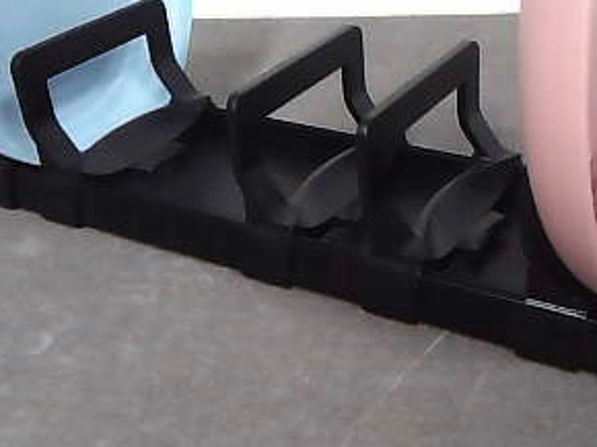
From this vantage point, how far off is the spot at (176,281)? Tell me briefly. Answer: From where the picture was taken, the spot at (176,281) is about 15.7 in away.
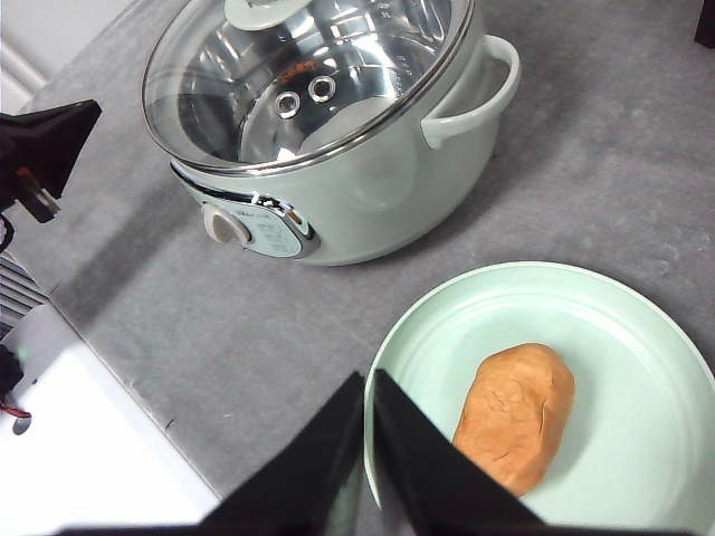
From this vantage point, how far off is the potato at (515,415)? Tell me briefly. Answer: From where the picture was taken, the potato at (515,415) is about 10.4 in away.
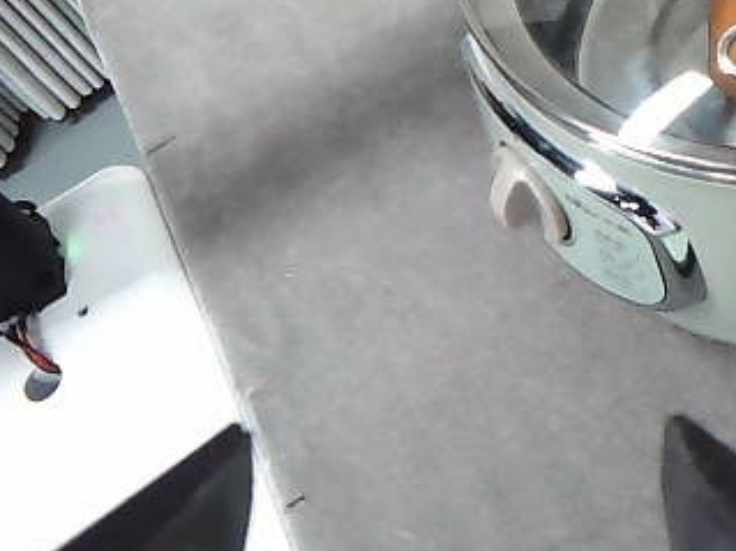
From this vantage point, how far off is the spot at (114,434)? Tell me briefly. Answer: From where the picture was taken, the spot at (114,434) is about 19.2 in away.
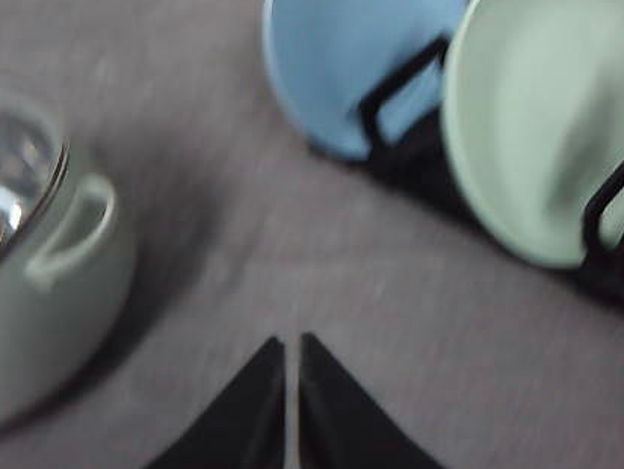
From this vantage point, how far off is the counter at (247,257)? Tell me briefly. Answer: From where the picture was taken, the counter at (247,257) is about 20.7 in away.
